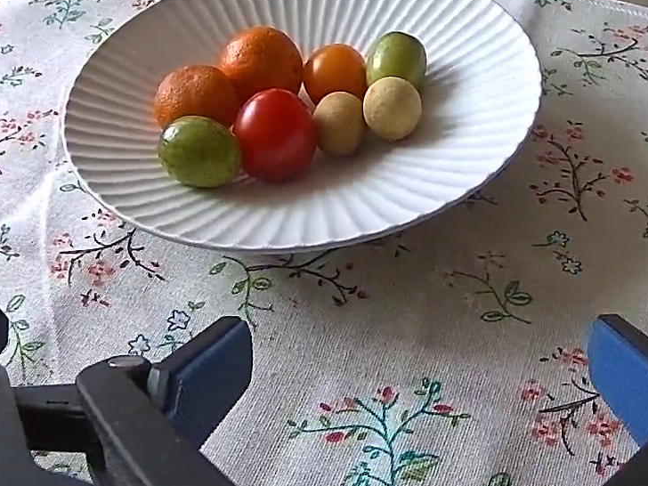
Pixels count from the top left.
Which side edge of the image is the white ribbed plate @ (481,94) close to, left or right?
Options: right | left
right
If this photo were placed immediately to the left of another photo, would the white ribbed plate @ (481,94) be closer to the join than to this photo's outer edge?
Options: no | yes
yes
